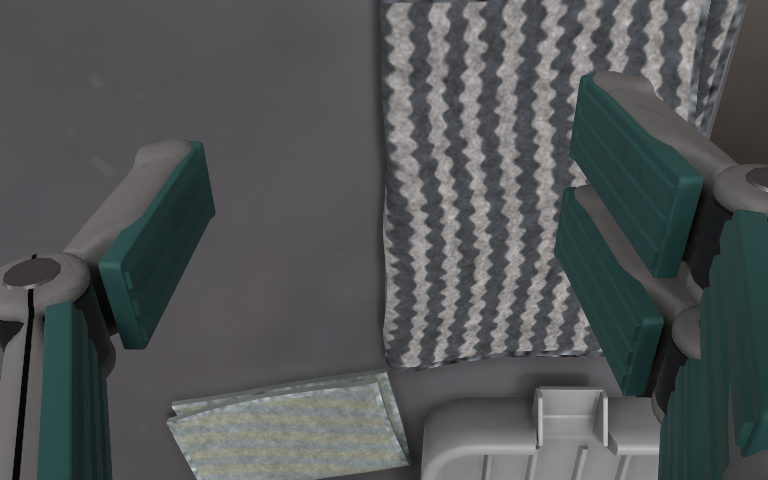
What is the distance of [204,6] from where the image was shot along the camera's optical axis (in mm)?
292

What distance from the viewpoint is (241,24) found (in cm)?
29.7

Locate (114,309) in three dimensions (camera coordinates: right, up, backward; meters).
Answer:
(-0.043, -0.011, -0.102)

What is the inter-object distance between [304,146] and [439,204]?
0.252 ft

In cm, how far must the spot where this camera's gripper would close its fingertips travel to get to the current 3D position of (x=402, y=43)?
17.7

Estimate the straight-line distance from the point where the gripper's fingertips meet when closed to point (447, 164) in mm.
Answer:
193

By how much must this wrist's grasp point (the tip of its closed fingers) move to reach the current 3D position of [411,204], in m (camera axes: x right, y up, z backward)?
(0.013, 0.011, -0.197)

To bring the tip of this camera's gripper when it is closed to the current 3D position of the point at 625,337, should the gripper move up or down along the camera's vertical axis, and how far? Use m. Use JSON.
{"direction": "down", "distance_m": 0.025}

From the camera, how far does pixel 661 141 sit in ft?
0.33

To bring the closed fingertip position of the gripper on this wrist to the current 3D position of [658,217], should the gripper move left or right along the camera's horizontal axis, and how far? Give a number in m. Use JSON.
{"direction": "right", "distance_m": 0.041}

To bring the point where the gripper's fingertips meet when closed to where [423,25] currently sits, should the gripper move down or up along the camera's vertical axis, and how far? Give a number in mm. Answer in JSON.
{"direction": "up", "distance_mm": 89}

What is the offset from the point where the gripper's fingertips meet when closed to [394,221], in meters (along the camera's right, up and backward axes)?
(0.005, 0.002, -0.205)

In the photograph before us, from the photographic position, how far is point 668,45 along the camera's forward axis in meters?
0.29

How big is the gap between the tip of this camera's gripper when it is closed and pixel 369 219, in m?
0.22

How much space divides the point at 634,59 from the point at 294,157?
0.567ft

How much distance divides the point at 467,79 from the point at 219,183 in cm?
14.3

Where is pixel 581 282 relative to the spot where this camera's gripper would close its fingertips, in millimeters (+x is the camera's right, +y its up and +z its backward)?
(41, -17, -4)

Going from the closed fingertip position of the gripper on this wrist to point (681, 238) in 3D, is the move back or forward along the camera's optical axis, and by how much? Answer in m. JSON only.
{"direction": "back", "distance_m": 0.035}

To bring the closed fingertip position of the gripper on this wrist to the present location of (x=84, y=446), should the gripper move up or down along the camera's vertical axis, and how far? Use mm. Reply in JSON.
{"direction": "down", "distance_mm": 31}

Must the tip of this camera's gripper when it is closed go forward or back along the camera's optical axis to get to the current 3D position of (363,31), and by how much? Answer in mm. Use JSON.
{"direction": "forward", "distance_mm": 167}
